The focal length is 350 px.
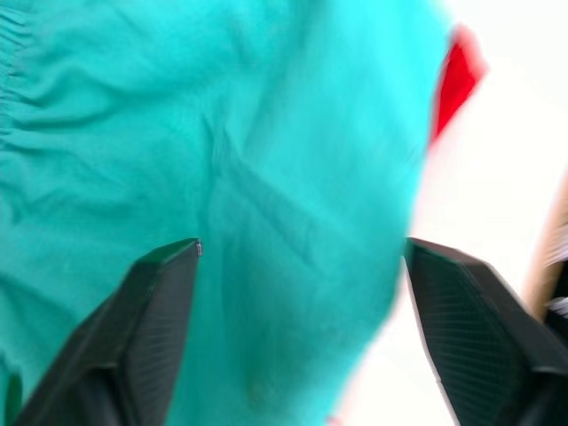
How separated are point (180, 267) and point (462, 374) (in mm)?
67

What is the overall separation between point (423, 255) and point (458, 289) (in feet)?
0.052

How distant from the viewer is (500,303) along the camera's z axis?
0.214ft

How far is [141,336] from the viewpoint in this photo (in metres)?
0.062

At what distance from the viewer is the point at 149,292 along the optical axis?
2.66 inches

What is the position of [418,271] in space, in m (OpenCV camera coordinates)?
(0.035, 0.016, 0.089)

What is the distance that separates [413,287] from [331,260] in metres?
0.022

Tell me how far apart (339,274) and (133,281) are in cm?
5.1

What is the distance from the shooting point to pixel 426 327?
88mm

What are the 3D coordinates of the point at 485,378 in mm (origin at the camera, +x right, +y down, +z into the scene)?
(38, 32, 65)

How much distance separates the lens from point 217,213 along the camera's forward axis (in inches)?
4.48

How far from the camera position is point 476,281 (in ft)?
0.232

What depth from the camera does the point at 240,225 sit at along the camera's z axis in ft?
0.358

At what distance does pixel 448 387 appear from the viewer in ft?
0.255

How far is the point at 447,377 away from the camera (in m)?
0.078

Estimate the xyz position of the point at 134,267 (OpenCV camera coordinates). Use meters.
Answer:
(-0.032, 0.012, 0.075)
